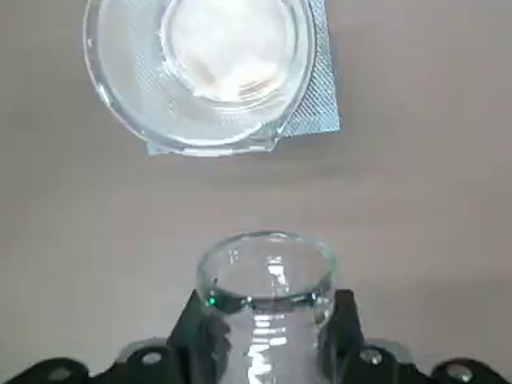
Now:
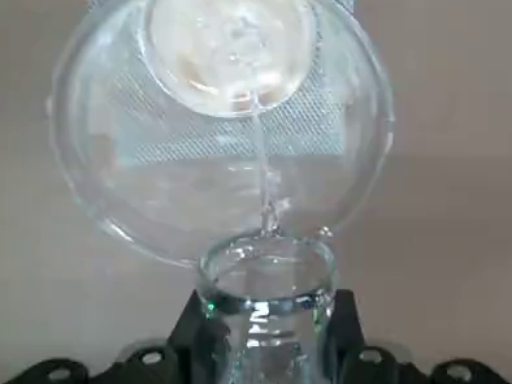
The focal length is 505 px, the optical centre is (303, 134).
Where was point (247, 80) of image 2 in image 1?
[247, 70]
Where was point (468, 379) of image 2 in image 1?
on the gripper
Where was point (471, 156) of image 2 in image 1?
[481, 160]
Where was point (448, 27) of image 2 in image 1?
[436, 42]
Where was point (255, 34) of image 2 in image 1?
[249, 32]
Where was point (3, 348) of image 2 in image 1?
hidden
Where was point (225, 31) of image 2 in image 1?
[226, 33]
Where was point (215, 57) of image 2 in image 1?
[220, 54]
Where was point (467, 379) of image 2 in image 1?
on the gripper
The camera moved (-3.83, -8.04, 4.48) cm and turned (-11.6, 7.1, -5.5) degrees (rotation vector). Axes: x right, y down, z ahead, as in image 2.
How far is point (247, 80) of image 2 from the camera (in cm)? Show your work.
Match in image 1: (247, 70)
Lens distortion: small
With the camera's turn undone = (247, 70) rotated by (11.6, -7.1, 5.5) degrees = (190, -49)
Shift in y = -49 − 80 = -129 px
Pixels from centre = -49 − 134 = -183 px
Depth = (focal length × move down − pixels from centre × move ahead) ÷ shift = (505 × (-8.04) − (-183) × 4.48) ÷ (-129) = (-4060.2 − (-819.84)) ÷ (-129) = -3240.36 ÷ (-129) = 25.1 cm
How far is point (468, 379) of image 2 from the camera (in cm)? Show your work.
Match in image 1: it moves with the camera, so can't triangulate
Depth by eye ≈ 9.9 cm
